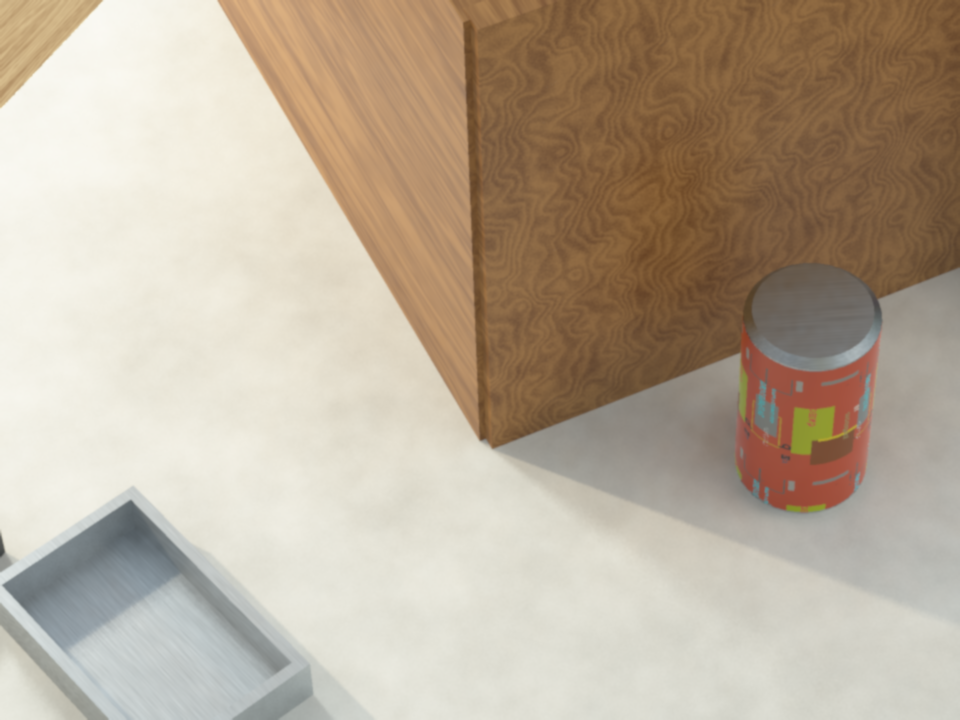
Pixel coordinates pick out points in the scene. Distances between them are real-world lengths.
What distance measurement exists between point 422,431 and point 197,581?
0.148m

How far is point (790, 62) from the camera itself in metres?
1.573

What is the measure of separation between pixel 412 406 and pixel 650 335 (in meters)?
0.129

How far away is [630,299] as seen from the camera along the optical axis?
1.654 metres

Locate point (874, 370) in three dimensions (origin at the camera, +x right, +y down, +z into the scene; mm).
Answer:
(189, 5, 1603)

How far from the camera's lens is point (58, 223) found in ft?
5.898

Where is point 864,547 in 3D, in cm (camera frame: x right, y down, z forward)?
(19.0, 9.2, 165.2)

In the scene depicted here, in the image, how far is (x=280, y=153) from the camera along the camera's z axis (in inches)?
71.87

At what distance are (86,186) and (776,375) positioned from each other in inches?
17.07

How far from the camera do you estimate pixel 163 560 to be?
1.653 m

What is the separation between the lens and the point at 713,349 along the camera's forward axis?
1718 millimetres

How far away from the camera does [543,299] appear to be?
162.3 centimetres

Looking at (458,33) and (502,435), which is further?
(502,435)

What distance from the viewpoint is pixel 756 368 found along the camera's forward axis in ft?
5.227

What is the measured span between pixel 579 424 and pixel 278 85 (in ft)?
0.905

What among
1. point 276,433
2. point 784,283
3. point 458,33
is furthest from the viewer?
point 276,433

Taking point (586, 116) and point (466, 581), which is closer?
point (586, 116)
